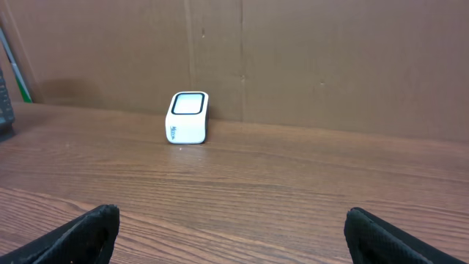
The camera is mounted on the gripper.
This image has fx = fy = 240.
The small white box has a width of 9.2 cm.
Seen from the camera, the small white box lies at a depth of 54.7 cm.
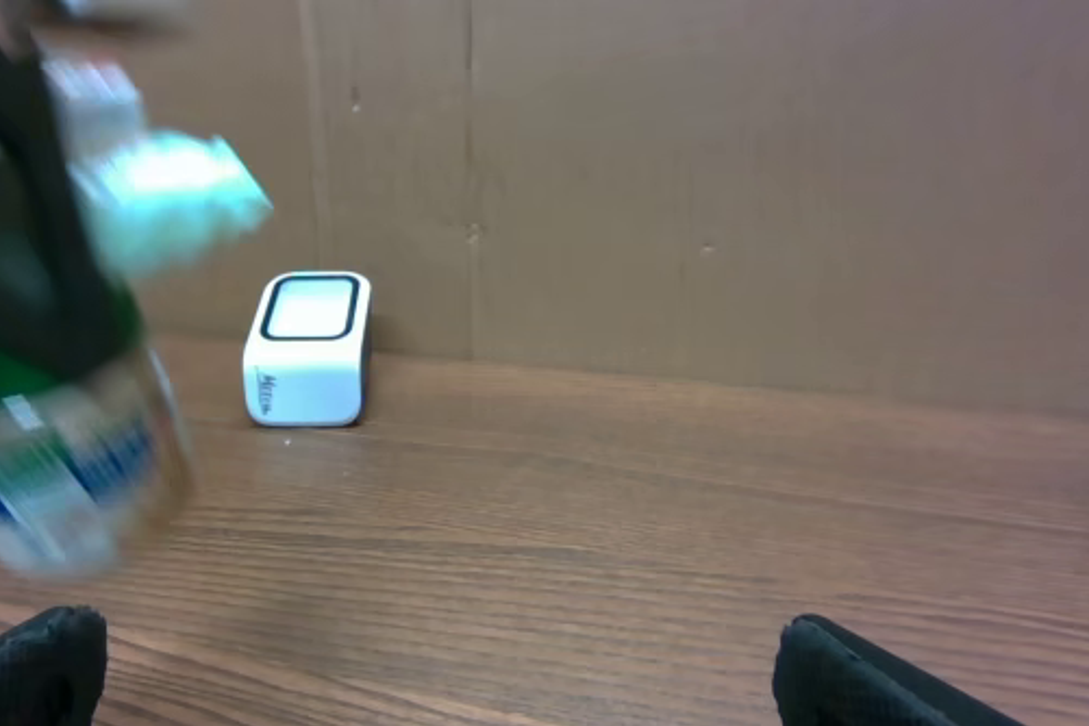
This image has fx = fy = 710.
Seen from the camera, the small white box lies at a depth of 54.2 cm.
